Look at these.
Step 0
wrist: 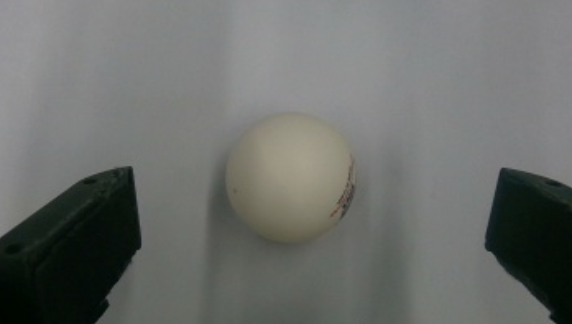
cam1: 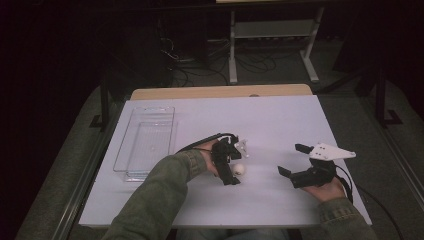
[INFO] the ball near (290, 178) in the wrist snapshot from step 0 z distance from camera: 10 centimeters
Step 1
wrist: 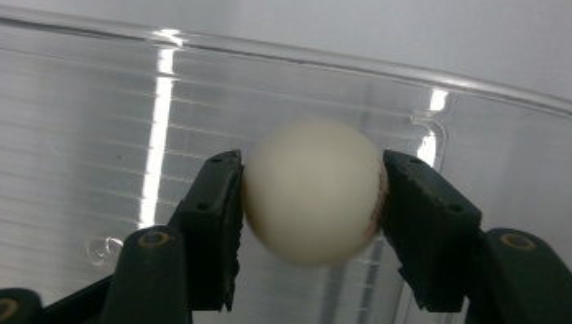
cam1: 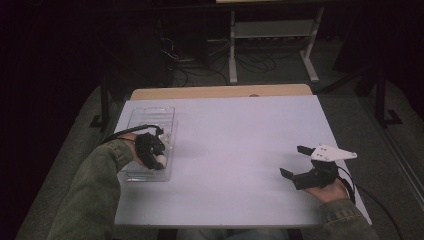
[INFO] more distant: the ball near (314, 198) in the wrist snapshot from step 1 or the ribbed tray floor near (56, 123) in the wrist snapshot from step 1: the ribbed tray floor
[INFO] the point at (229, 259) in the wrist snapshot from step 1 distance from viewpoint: 8 centimeters
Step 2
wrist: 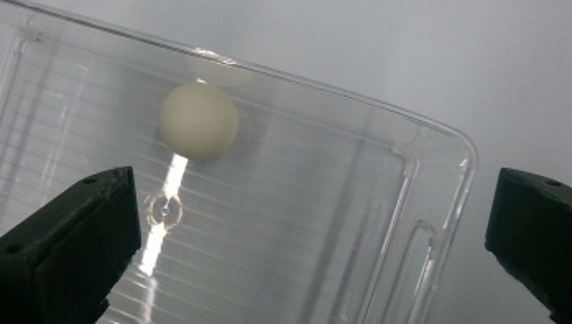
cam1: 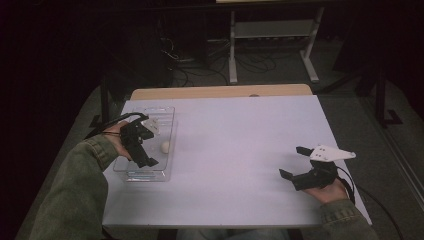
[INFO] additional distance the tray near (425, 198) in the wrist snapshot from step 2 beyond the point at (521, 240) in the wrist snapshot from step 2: 13 centimeters
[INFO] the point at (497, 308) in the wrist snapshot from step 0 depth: 13 centimeters
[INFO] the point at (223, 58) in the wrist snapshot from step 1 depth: 14 centimeters
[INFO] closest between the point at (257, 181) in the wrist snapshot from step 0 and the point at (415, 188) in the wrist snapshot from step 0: the point at (257, 181) in the wrist snapshot from step 0
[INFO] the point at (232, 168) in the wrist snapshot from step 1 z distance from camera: 9 centimeters
